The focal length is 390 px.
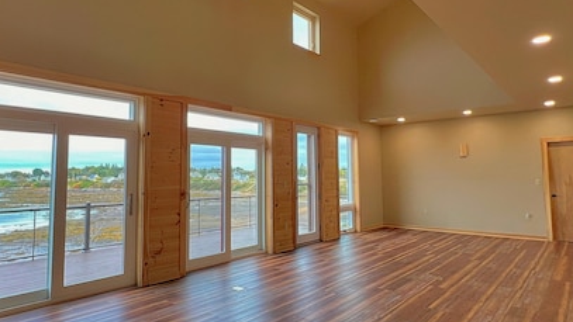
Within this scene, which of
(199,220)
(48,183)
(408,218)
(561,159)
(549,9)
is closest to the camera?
(549,9)

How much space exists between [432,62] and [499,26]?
4188mm

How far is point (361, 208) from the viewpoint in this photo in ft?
27.5

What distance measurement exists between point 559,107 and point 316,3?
4938mm

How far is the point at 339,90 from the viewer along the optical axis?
7.87 m

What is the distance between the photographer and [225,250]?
552 cm

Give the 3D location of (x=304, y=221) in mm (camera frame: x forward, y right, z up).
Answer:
(7084, 324, -1078)

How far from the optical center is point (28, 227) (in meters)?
3.67

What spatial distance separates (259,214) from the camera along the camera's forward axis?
20.1 feet

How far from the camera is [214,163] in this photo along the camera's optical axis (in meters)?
5.43

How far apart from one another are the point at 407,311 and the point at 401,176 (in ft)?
18.5

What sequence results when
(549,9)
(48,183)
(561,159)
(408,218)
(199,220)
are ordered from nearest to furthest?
(549,9), (48,183), (199,220), (561,159), (408,218)

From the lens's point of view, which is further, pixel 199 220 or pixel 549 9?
pixel 199 220

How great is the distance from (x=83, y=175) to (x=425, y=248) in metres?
5.22

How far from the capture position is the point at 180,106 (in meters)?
4.80

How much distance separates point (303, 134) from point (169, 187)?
10.0 feet

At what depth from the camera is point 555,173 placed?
7.35m

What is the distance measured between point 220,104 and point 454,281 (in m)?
3.61

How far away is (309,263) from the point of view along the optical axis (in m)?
5.44

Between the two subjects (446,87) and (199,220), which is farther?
(446,87)

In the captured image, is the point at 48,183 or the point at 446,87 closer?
the point at 48,183

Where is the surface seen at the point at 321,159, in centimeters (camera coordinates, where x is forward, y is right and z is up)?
(726, 65, 4)

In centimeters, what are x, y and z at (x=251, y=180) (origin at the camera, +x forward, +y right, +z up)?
(604, -55, -30)
